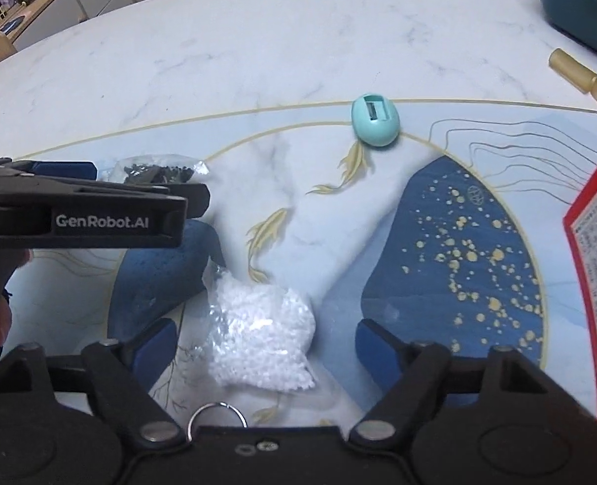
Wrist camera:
<question>What's the depth of point <507, 98> in this frame? Report lengths in cm.</question>
<answer>It's roughly 24.1 centimeters from the lens.</answer>
<question>Distance of point <409, 305> from the lens? Report lengths in cm.</question>
<answer>The depth is 17.8 centimeters.</answer>
<question>Is it the case that point <368, 14> is closer to the camera than point <102, 296>?</question>
<answer>No.</answer>
<question>Tell me how much more distant point <146, 8> is than point <499, 73>. Report lengths in cm.</question>
<answer>My estimate is 15.5 centimeters.</answer>
<question>Is point <425, 439> out past 2 centimeters from the camera?</question>
<answer>Yes.</answer>
